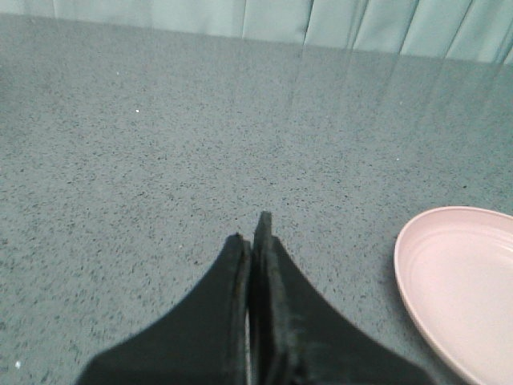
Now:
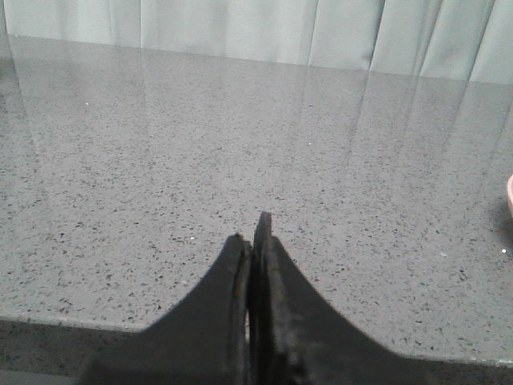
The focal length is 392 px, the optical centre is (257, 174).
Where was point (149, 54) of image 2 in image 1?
[65, 28]
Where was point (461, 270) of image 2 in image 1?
hidden
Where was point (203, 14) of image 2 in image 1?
out of view
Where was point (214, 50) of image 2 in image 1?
[140, 21]
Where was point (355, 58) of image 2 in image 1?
[290, 31]
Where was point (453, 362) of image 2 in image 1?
out of view
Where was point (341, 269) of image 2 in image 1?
hidden
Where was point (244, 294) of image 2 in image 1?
on the gripper
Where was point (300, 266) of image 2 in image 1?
hidden
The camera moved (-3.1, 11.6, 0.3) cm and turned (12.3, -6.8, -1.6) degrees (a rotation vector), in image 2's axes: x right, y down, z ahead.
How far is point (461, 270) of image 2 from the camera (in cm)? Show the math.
Match in image 1: hidden, so can't triangulate
Depth by eye ≈ 23.6 cm
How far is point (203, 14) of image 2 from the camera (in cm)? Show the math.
Match in image 1: out of view, so can't triangulate
Depth by eye ≈ 70.6 cm
